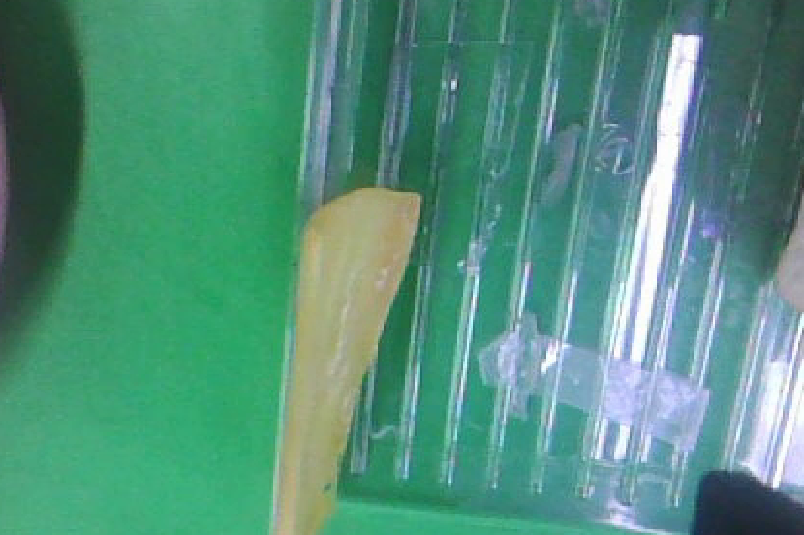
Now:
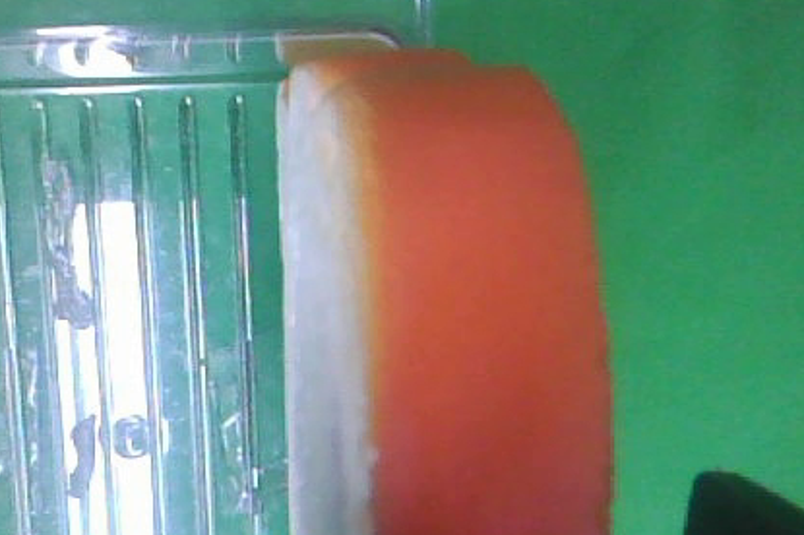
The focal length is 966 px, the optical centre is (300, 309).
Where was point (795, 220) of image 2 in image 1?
out of view
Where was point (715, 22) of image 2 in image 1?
out of view
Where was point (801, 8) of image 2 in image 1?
out of view
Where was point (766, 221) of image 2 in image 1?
out of view
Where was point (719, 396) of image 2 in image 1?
out of view
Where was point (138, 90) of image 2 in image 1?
out of view
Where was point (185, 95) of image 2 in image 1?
out of view
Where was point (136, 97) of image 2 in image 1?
out of view
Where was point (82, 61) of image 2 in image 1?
out of view
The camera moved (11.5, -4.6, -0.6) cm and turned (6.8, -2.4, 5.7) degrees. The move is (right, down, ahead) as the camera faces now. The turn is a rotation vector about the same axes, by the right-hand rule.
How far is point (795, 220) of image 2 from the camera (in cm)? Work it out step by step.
Match in image 1: out of view, so can't triangulate
Depth ≈ 22.3 cm
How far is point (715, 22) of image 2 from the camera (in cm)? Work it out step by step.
Match in image 1: out of view, so can't triangulate
Depth ≈ 21.6 cm
